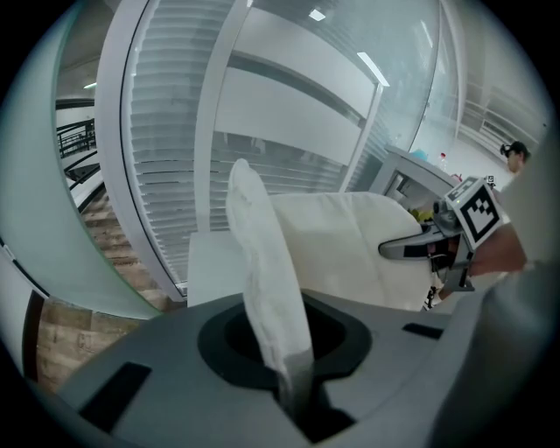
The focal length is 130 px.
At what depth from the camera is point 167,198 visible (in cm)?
23.8

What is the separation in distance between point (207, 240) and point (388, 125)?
2.411ft

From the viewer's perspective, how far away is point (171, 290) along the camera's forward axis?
0.382 m

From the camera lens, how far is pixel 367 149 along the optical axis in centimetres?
42.0

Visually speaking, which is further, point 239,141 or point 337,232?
point 239,141

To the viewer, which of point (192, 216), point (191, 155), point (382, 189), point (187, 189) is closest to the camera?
point (191, 155)

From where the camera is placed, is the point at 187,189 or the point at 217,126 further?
the point at 187,189

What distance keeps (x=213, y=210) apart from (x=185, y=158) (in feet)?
0.454

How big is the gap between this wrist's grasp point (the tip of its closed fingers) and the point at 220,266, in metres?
0.144

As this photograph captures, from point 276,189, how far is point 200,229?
0.217 metres

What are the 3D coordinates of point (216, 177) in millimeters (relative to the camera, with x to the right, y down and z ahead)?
(-138, -99, 264)

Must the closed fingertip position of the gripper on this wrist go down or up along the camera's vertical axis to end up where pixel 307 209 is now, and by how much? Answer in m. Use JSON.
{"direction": "up", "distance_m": 0.071}

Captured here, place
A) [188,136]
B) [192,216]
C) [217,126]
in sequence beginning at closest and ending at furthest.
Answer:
1. [217,126]
2. [188,136]
3. [192,216]

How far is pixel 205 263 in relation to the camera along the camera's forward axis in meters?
0.197

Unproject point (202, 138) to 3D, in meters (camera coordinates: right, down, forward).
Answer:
(-0.114, -0.124, 0.160)

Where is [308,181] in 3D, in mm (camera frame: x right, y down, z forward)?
(88, -126, 391)

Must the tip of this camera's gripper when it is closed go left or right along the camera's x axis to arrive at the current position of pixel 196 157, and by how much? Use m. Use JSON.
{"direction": "left", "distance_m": 0.134}

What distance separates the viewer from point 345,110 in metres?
0.223

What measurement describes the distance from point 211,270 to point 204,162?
172 mm

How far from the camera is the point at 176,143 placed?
18.6 centimetres

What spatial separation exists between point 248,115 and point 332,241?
226 millimetres

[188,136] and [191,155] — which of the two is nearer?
[188,136]

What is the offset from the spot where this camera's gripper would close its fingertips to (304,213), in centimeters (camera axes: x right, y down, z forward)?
(2.5, -6.6, 6.1)

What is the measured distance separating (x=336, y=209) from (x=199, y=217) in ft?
0.775

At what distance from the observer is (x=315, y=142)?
9.48 inches

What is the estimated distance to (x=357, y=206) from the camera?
0.198m

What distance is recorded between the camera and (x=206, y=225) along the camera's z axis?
0.776 ft
